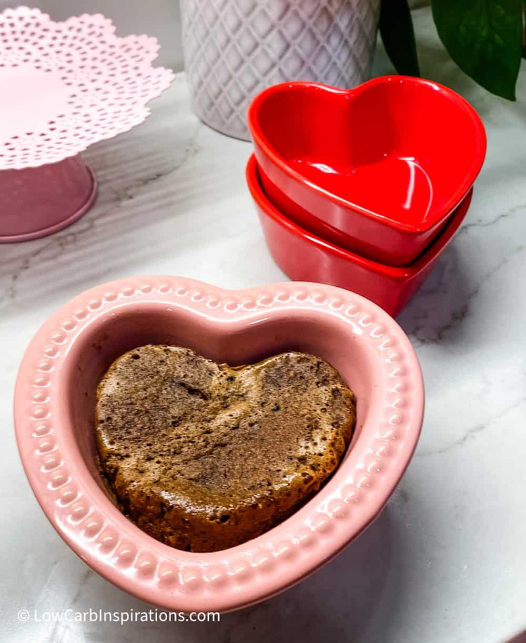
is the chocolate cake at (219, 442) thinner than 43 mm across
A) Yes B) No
B)

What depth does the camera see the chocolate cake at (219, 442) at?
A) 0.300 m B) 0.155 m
A)

